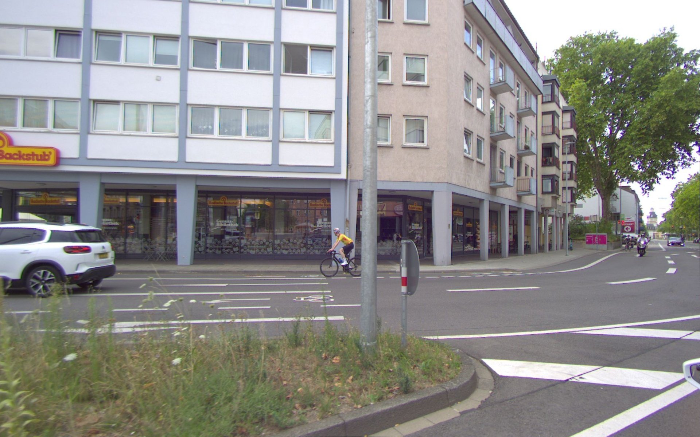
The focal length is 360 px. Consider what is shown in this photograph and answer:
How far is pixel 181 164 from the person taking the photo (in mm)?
15078

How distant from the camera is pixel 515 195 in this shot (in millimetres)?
25553

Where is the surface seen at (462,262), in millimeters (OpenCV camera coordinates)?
(5292, 1916, 17288)

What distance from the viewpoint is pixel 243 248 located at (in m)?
18.6

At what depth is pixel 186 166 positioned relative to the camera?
1512 centimetres

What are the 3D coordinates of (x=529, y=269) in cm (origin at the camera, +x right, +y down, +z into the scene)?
(767, 203, 1555)

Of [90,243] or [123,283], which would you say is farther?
[123,283]

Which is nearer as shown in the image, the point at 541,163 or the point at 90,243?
the point at 90,243

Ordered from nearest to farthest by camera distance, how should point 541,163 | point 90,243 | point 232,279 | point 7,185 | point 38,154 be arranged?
point 90,243, point 232,279, point 38,154, point 7,185, point 541,163

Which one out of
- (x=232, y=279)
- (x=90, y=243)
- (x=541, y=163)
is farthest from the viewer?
(x=541, y=163)

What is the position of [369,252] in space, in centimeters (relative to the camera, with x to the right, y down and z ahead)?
(18, 32, 378)

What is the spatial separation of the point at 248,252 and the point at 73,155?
327 inches

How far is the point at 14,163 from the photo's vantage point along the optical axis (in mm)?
14454

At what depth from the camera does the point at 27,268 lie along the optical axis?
8.08m

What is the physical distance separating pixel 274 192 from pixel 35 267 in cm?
1138

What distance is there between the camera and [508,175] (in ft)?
69.1

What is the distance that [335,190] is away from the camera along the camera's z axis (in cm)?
1618

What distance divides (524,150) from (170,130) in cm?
2206

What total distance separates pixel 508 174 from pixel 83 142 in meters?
21.1

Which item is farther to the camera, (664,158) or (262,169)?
(664,158)

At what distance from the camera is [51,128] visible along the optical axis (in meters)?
14.6

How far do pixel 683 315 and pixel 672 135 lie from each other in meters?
47.7

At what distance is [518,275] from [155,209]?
63.0ft
